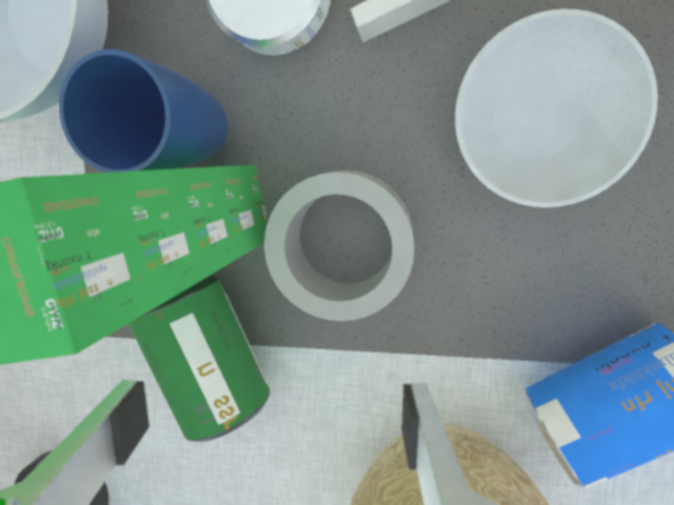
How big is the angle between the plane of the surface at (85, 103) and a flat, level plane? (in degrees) approx. 89°
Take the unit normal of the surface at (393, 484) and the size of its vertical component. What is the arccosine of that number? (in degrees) approx. 86°
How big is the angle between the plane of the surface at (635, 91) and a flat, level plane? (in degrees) approx. 65°
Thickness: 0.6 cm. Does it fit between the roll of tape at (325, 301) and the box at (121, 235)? yes
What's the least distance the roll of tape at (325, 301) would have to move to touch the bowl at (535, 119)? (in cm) approx. 5.1 cm
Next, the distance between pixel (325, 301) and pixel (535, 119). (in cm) approx. 19.6 cm
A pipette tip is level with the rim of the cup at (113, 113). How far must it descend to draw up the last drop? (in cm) approx. 10.0 cm
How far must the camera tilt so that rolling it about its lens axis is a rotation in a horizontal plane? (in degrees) approx. 14°
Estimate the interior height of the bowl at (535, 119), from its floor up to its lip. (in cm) approx. 3.7 cm
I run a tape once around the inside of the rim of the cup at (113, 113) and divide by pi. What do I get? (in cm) approx. 6.4 cm
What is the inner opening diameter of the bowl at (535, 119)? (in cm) approx. 11.3 cm
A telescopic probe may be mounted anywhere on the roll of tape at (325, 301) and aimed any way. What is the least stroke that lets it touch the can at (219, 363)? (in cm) approx. 4.8 cm
